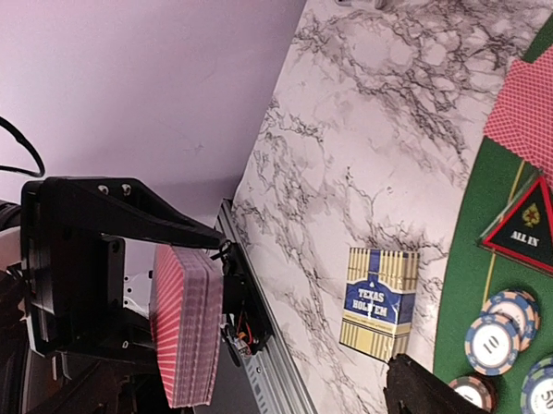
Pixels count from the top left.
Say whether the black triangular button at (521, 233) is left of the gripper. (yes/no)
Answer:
No
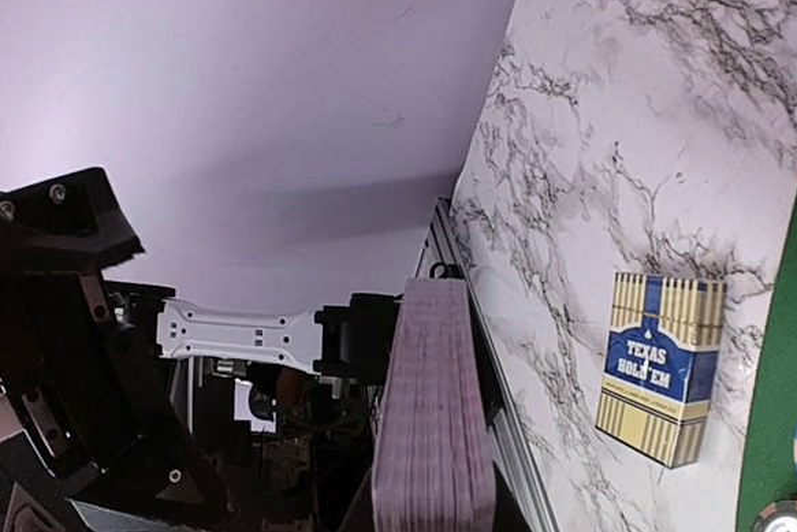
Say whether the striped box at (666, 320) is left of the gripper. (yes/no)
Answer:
No
